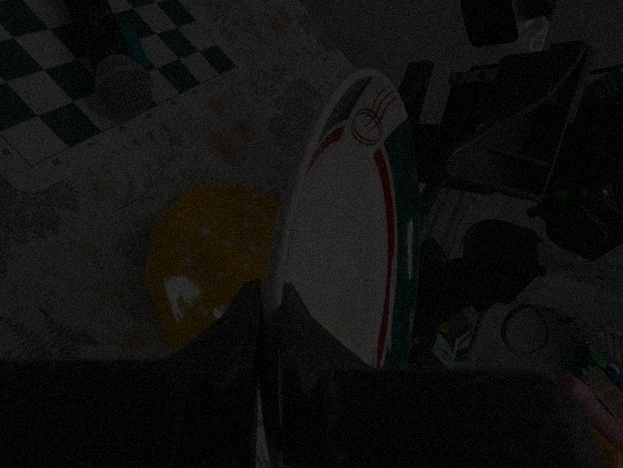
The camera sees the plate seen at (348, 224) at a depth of 21 cm.
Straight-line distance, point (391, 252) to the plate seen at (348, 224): 6 cm.
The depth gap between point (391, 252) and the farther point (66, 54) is 12 cm.
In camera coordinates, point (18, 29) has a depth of 36 cm.
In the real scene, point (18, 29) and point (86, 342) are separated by 29 cm, point to point.
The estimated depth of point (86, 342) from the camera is 29 cm.
